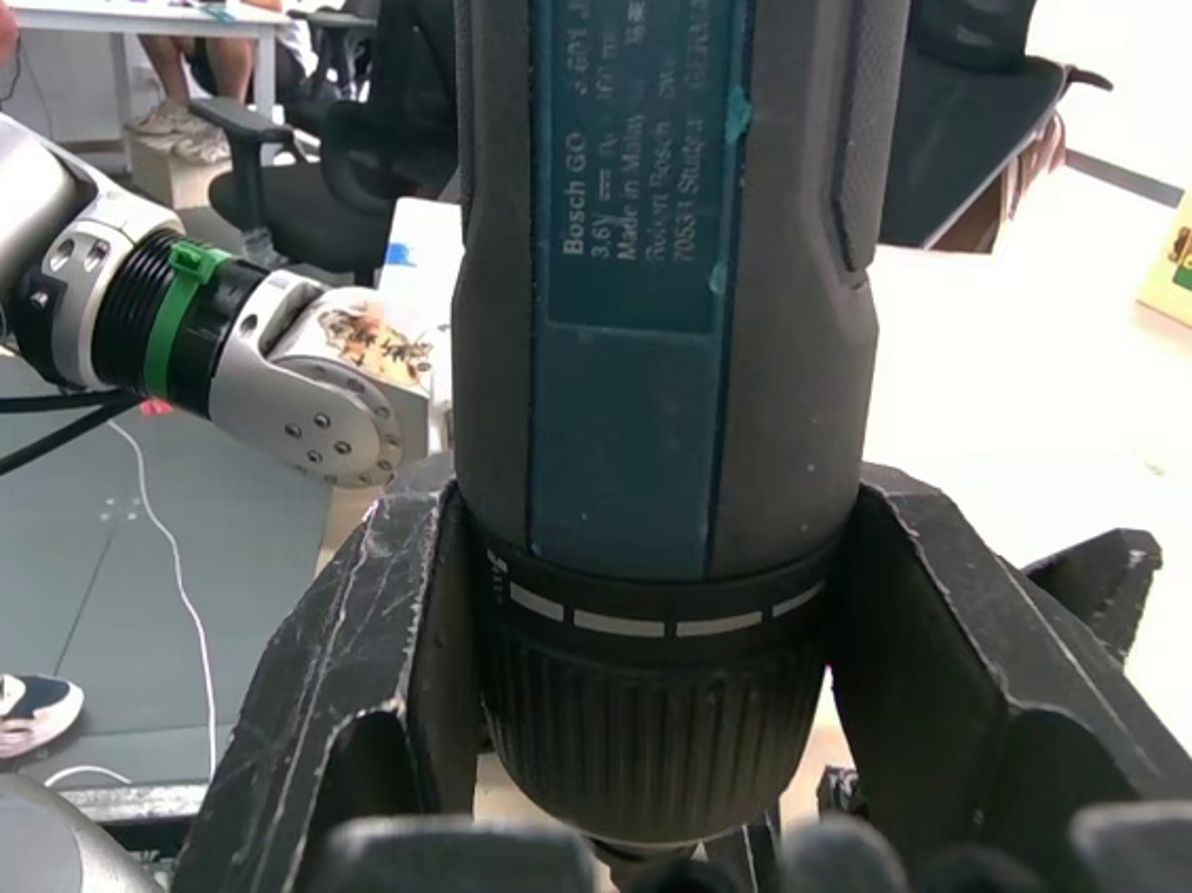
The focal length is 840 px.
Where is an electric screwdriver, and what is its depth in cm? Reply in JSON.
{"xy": [678, 131], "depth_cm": 6.0}
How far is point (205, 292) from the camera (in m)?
0.268
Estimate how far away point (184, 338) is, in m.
0.266
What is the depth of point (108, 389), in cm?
28.3
